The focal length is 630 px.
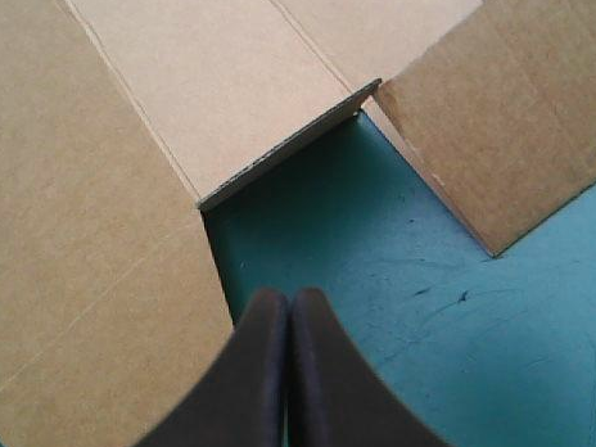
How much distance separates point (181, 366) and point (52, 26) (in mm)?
239

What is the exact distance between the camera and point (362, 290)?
313 millimetres

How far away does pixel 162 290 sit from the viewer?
13.39 inches

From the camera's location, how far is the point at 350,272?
0.317 meters

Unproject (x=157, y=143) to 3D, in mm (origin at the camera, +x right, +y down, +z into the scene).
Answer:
(-82, -47, 364)

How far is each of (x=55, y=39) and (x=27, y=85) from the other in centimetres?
3.5

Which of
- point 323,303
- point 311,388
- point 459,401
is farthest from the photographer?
point 459,401

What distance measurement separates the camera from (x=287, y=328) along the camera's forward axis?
0.103 m

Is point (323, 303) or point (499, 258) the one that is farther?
point (499, 258)

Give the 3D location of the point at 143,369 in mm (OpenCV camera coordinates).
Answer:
(-80, 75, 334)

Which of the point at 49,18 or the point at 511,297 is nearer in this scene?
the point at 511,297

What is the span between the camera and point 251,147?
347mm

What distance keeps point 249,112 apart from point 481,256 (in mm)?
146

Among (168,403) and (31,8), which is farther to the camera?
(31,8)

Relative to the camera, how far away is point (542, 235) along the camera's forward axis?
0.293 meters

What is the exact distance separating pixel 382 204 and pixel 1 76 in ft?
0.886

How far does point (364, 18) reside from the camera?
0.346 metres

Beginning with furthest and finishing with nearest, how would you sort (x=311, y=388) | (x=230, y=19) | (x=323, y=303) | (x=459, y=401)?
(x=230, y=19) → (x=459, y=401) → (x=323, y=303) → (x=311, y=388)

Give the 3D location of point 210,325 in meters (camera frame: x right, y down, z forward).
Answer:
(-0.045, 0.051, 0.326)

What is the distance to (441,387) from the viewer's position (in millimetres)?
293

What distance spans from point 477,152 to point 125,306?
0.653 ft

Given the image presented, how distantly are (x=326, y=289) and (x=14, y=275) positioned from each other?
18.9cm

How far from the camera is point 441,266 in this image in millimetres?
304
